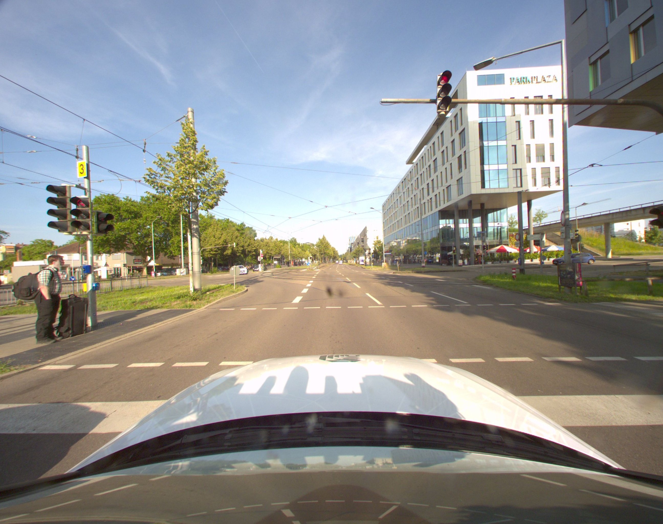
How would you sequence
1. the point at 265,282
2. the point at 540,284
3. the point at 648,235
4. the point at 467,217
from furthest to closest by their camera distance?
1. the point at 648,235
2. the point at 467,217
3. the point at 265,282
4. the point at 540,284

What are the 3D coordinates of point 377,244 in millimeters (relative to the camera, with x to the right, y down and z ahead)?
(9392, -3539, 55773)

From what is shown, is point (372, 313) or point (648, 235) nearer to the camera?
point (372, 313)

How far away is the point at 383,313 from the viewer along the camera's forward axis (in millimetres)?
7021

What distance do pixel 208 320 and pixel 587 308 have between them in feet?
34.8

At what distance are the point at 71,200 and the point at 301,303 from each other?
257 inches

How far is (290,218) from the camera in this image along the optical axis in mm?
23732

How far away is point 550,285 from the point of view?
1112cm

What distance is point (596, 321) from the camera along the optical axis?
227 inches

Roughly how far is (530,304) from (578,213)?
45978 mm

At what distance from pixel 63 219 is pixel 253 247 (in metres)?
73.0

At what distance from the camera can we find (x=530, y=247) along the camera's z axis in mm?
45973

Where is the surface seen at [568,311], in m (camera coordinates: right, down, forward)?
(6.42, 1.39, 6.85)

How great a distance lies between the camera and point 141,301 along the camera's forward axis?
1090 cm

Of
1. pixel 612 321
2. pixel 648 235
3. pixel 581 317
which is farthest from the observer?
pixel 648 235

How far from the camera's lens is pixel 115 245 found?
4694 centimetres

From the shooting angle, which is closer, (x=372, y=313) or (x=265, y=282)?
(x=372, y=313)

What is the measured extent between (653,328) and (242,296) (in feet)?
40.8

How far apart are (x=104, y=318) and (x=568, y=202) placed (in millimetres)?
15985

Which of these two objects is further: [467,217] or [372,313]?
[467,217]

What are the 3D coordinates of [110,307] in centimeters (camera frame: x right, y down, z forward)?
(-805, 166, 884)

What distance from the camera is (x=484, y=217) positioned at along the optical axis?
141ft

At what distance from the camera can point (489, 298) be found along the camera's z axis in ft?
30.3
